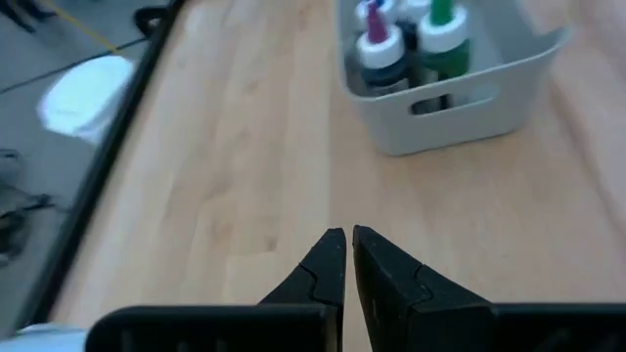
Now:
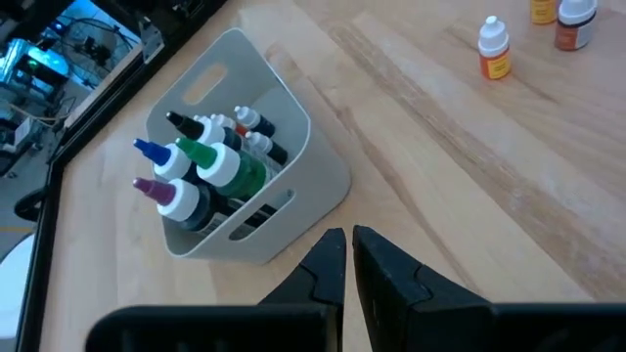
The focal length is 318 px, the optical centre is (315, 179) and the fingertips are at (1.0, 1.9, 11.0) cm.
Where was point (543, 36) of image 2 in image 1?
out of view
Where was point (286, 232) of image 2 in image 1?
[442, 134]
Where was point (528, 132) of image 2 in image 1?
out of view
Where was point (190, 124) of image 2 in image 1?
out of view
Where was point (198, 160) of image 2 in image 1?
[435, 13]
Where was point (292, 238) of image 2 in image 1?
[439, 144]
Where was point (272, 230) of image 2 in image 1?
[437, 123]
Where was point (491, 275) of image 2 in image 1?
out of view
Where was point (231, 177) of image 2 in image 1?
[449, 48]
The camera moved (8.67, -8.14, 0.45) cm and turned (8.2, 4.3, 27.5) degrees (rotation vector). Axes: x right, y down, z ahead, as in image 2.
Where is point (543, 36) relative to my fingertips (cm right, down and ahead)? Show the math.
In image 1: out of view, so can't triangulate
Estimated depth ≈ 23.5 cm
Right of the camera ≈ 17.1 cm
Down from the camera ≈ -10.7 cm
From the fingertips = (right, down, depth) - fingertips = (17.1, -10.7, 23.5) - (1.0, 1.9, 11.0) = (16.1, -12.6, 12.5) cm
Between the fingers? no
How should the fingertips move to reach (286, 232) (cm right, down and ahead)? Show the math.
In image 1: (442, 134)
Lens distortion: small
With the camera's turn undone = (442, 134) rotated by (-8.2, -4.3, -27.5) degrees = (391, 133)
Shift in x = 391 - 286 = 105 px
Pixels from centre = 391 - 315 = 76 px
Depth = (focal length × move right - pixels from centre × move ahead) / shift = (318 × 8.67 - 76 × 0.45) / 105 = (2757.06 - 34.2) / 105 = 2722.86 / 105 = 25.9 cm
Right of the camera = (x - centre x) × depth / focal length = (286 - 315) × 25.9 / 318 = -2.4 cm
Down from the camera = (y - centre y) × depth / focal length = (232 - 179) × 25.9 / 318 = 4.3 cm
From the fingertips = (right, down, depth) - fingertips = (-2.4, 4.3, 25.9) - (1.0, 1.9, 11.0) = (-3.4, 2.4, 14.9) cm
Between the fingers? no
